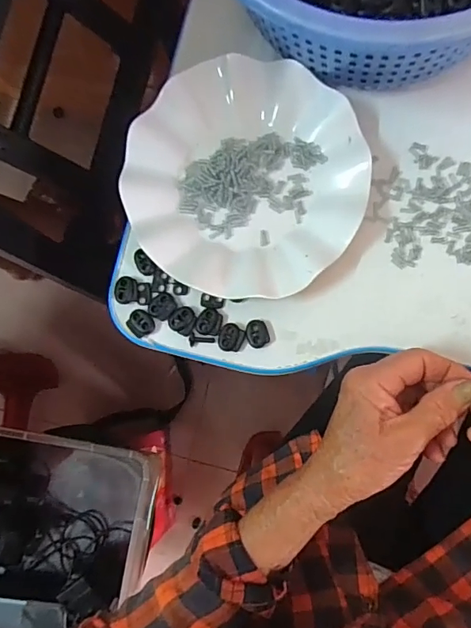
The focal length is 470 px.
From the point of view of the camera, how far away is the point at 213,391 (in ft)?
3.30

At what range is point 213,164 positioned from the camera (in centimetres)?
38.1

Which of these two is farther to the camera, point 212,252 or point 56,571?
point 56,571

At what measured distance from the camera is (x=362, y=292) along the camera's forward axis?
0.36 meters

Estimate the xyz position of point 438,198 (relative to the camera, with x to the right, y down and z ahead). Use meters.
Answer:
(0.157, -0.089, 0.362)

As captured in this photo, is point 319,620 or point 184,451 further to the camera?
point 184,451

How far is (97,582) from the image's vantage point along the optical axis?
622mm

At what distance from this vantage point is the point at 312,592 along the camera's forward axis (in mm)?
378

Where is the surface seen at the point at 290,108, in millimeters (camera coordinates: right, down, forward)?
(44, -160, 381)

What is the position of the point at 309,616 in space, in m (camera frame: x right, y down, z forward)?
(0.059, 0.243, 0.357)

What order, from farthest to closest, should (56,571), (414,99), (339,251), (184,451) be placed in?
(184,451)
(56,571)
(414,99)
(339,251)

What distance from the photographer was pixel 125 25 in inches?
21.70

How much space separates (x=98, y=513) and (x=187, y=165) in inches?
20.14

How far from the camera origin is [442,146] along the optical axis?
37.0cm

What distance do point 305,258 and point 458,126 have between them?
16.6cm

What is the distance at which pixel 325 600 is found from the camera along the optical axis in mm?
367

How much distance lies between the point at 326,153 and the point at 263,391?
683mm

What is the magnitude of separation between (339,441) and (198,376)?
0.74 metres

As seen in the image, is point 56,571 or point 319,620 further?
point 56,571

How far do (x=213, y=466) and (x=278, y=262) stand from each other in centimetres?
72.3

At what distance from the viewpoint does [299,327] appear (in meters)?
0.36

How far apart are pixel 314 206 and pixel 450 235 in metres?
0.11

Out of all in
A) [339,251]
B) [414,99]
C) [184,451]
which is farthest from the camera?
[184,451]
